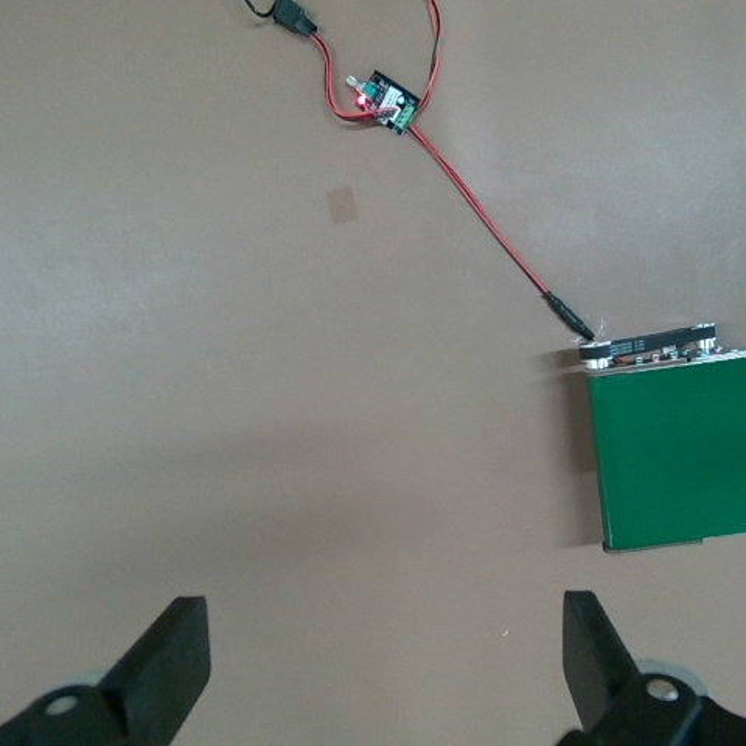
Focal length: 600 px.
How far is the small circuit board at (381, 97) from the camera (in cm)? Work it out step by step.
Actual span: about 6.5 cm
Edges: (352, 76), (411, 119)
Apparent span = sqrt((411 - 352)^2 + (119 - 76)^2) = 73 px
Distance from the camera = focal length * actual span / apparent span = 600 * 6.5 / 73 = 53.4 cm
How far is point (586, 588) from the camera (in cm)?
58.3
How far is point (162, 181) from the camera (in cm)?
54.4
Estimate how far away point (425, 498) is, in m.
0.576
